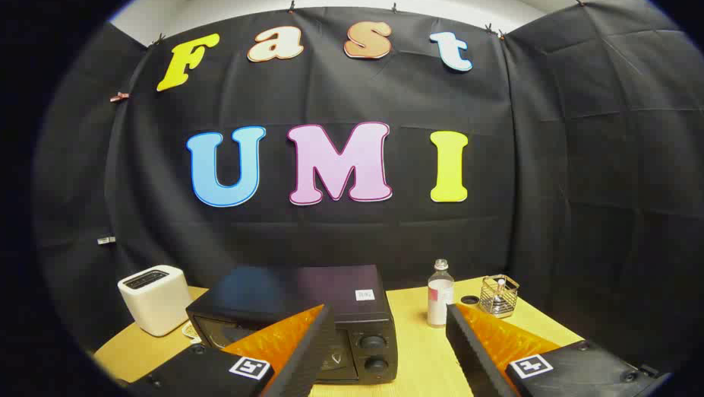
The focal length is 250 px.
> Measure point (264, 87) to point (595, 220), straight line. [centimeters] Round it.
Estimated: 142 cm.
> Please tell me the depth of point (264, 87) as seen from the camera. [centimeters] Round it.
That's 84 cm.
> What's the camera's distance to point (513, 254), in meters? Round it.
Looks like 0.99 m.
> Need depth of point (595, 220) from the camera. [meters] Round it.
I'd estimate 0.61 m.
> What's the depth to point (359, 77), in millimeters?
Roughly 885 mm.
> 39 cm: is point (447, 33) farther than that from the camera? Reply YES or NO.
YES.
